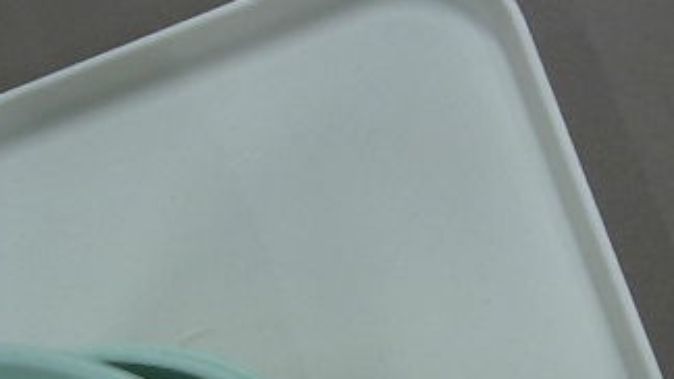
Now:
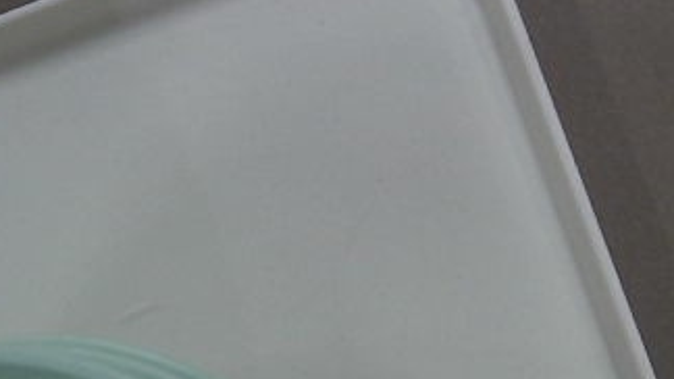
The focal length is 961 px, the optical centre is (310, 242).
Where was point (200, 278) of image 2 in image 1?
[251, 303]
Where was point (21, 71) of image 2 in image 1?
[86, 117]
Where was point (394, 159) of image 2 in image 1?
[426, 194]
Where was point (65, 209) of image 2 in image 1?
[127, 241]
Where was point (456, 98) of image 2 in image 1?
[483, 137]
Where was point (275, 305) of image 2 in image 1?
[319, 328]
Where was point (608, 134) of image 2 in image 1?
[624, 169]
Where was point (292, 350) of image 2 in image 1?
[335, 370]
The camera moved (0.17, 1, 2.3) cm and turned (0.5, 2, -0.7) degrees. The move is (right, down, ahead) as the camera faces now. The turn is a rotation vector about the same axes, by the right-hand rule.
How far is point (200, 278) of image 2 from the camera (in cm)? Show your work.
In image 1: (251, 303)
Lens distortion: small
With the camera's turn undone = (251, 303) rotated by (-0.5, -2, 0.7) degrees = (216, 311)
Parallax in y = 311 - 278 = 33 px
Pixels from centre = 311 - 242 = 69 px
Depth = (focal length · move down - pixels from centre · move ahead) / parallax = (961 · 1 - 69 · 2.3) / 33 = (961 - 158.7) / 33 = 802.3 / 33 = 24.3 cm
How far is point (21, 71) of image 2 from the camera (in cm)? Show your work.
In image 1: (86, 117)
Lens distortion: small
With the camera's turn undone = (86, 117) rotated by (-0.5, -2, 0.7) degrees = (52, 122)
Parallax in y = 122 - 71 = 51 px
Pixels from centre = 122 - 242 = -120 px
Depth = (focal length · move down - pixels from centre · move ahead) / parallax = (961 · 1 - (-120) · 2.3) / 51 = (961 - (-276)) / 51 = 1237 / 51 = 24.3 cm
